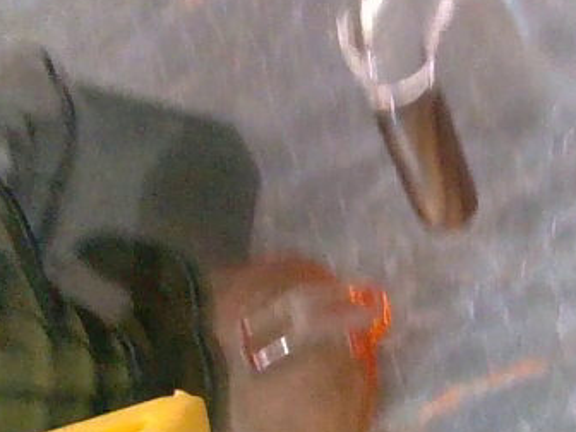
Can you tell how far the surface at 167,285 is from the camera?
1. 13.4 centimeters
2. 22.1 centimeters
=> 2.
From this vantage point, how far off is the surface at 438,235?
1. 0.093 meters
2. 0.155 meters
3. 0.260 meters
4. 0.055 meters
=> 3.
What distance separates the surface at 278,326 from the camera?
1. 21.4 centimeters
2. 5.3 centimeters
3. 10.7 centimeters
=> 1.
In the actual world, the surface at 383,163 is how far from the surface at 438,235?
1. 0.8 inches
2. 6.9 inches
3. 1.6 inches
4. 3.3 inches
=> 3.
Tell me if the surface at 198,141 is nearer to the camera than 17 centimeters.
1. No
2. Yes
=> 1.
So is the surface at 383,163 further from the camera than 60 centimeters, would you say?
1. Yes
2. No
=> 2.
